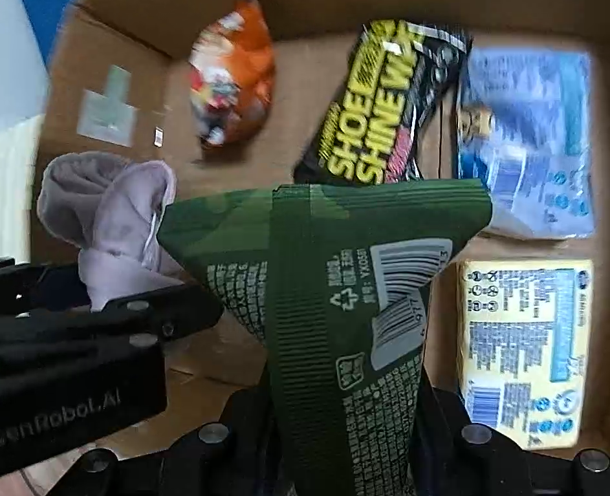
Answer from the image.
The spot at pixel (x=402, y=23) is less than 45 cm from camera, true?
yes
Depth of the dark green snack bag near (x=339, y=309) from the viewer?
I'd estimate 7.4 cm.
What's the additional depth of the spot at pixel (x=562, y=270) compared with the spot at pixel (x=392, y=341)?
Just about 6.4 cm.
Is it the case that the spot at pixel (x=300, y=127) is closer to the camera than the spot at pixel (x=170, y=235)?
no
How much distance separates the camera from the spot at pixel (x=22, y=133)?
About 36.7 cm.
